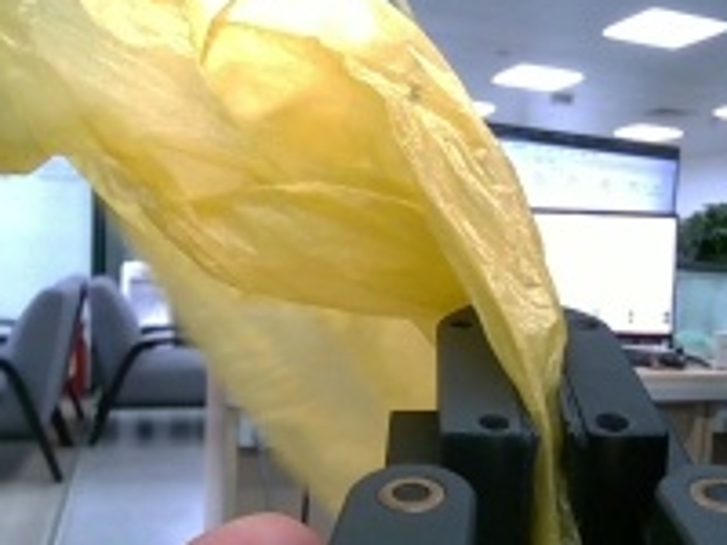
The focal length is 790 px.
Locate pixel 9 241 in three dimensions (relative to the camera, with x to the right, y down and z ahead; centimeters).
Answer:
(-199.4, -16.4, 470.1)

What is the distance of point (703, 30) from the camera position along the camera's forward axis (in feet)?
16.237

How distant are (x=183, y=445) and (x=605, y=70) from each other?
392.3 cm

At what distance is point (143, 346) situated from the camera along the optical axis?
377.0 centimetres

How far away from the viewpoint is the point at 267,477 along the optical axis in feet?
5.357

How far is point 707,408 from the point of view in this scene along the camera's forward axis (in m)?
1.865

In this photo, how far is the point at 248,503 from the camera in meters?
1.636

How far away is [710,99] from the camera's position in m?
5.791

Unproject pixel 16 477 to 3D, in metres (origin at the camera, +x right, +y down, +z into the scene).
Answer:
(-1.349, 0.811, 3.178)

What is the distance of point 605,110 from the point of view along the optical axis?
6.046m

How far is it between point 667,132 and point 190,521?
5.013 m

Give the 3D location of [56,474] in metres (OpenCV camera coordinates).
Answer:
(-1.188, 0.793, 3.152)

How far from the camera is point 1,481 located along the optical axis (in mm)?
3137

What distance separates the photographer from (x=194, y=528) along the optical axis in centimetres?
272.9
